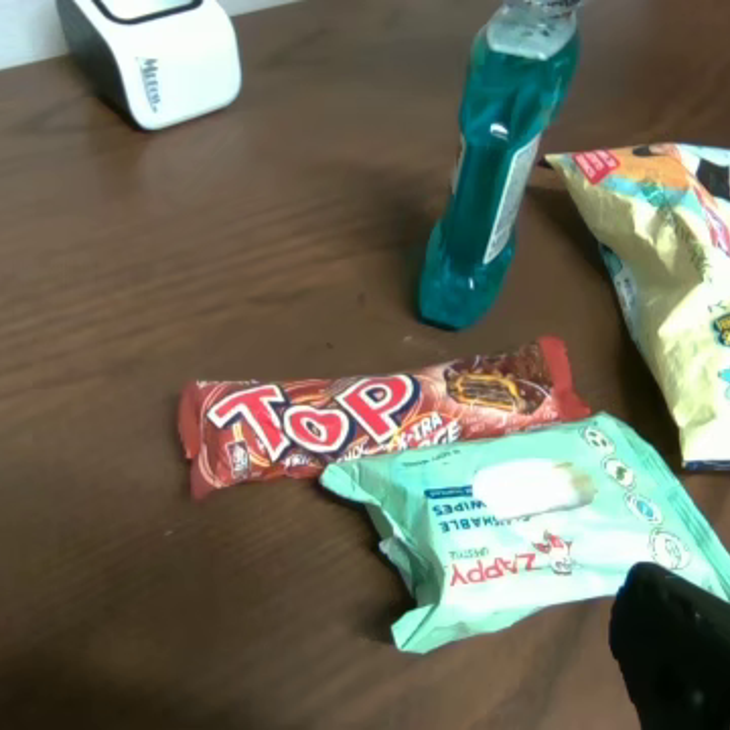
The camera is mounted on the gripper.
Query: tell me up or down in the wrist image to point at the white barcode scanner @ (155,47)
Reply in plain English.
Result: Looks like up.
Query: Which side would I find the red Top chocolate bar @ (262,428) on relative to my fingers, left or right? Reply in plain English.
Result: Left, judging by the image.
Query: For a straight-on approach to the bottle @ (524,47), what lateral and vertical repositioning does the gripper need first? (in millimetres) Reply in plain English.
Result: Roughly 81 millimetres to the right and 72 millimetres up.
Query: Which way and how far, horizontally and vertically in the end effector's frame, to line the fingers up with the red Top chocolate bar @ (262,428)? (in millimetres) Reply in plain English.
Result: Aligning the claw with the red Top chocolate bar @ (262,428) in the end effector's frame takes 12 millimetres to the left and 62 millimetres down.
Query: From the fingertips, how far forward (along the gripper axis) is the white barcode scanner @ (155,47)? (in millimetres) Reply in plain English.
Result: About 388 millimetres, forward only.
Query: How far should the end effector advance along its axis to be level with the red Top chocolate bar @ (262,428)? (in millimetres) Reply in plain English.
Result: Around 148 millimetres to go.
